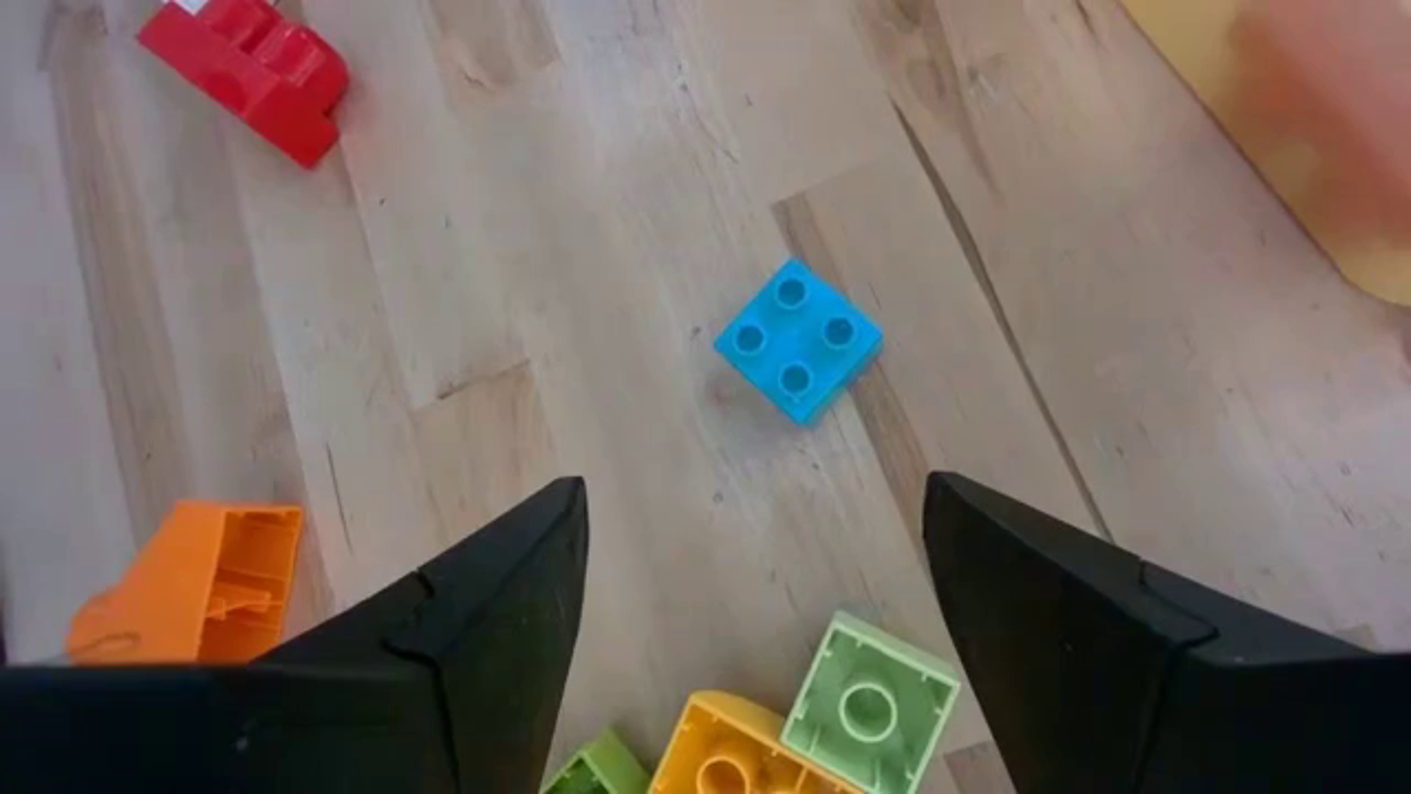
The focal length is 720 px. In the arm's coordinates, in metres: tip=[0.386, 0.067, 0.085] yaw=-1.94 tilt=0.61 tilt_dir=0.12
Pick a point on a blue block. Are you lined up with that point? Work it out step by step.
Blue block: at (796, 338)
Spot straight below the gripper: (847, 516)
Gap right in the image ≈ -0.009 m
Gap up in the image ≈ 0.045 m
Image right, in the arm's axes = (cos(yaw), sin(yaw)) = (cos(-1.94), sin(-1.94)) = (-0.361, -0.933)
Image up, in the arm's axes = (-sin(yaw), cos(yaw)) = (0.933, -0.361)
Move = gap right × image right + gap up × image up = -0.009 × (-0.361, -0.933) + 0.045 × (0.933, -0.361) = (0.045, -0.008) m
Goal = tip + move = (0.386, 0.067) + (0.045, -0.008) = (0.431, 0.059) m
Length of the move = √(0.045² + (-0.008)²) = 0.046 m
Lined up (within 0.02 m)? 0.046 ≥ 0.02, so no
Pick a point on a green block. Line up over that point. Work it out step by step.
Green block: at (869, 704)
Spot straight below the gripper: (847, 516)
Gap right in the image ≈ 0.006 m
Gap up in the image ≈ -0.044 m
Image right, in the arm's axes = (cos(yaw), sin(yaw)) = (cos(-1.94), sin(-1.94)) = (-0.361, -0.933)
Image up, in the arm's axes = (-sin(yaw), cos(yaw)) = (0.933, -0.361)
Move = gap right × image right + gap up × image up = 0.006 × (-0.361, -0.933) + (-0.044) × (0.933, -0.361) = (-0.043, 0.010) m
Goal = tip + move = (0.386, 0.067) + (-0.043, 0.010) = (0.343, 0.077) m
Length of the move = √((-0.043)² + 0.010²) = 0.044 m
Lined up before moving (within 0.02 m)? 0.044 ≥ 0.02, so no
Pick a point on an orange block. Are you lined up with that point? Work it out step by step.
Orange block: at (190, 585)
Spot straight below the gripper: (847, 516)
Gap right in the image ≈ -0.186 m
Gap up in the image ≈ -0.021 m
Image right, in the arm's axes = (cos(yaw), sin(yaw)) = (cos(-1.94), sin(-1.94)) = (-0.361, -0.933)
Image up, in the arm's axes = (-sin(yaw), cos(yaw)) = (0.933, -0.361)
Move = gap right × image right + gap up × image up = -0.186 × (-0.361, -0.933) + (-0.021) × (0.933, -0.361) = (0.048, 0.181) m
Goal = tip + move = (0.386, 0.067) + (0.048, 0.181) = (0.434, 0.248) m
Length of the move = √(0.048² + 0.181²) = 0.187 m
Lined up (within 0.02 m)? 0.187 ≥ 0.02, so no
